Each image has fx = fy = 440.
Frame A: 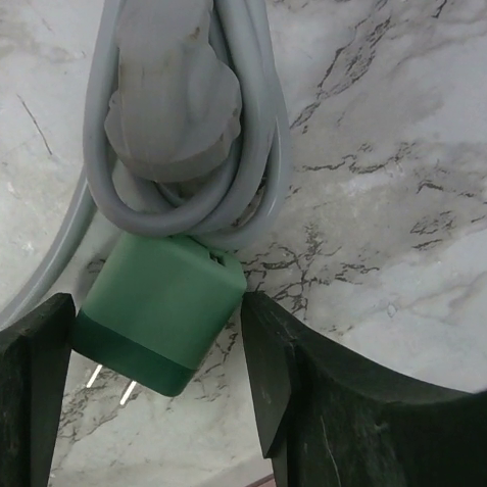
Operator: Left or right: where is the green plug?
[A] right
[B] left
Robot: B
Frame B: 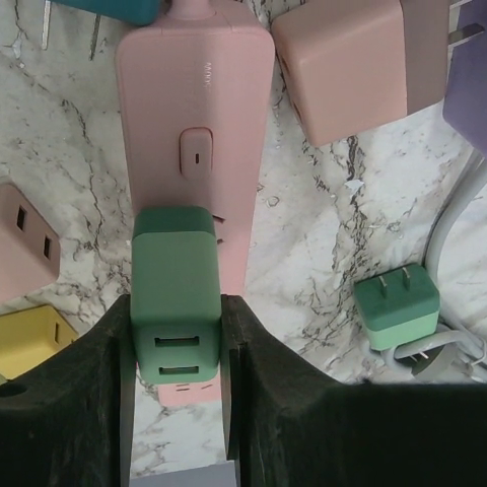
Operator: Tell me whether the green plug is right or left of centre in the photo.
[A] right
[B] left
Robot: A
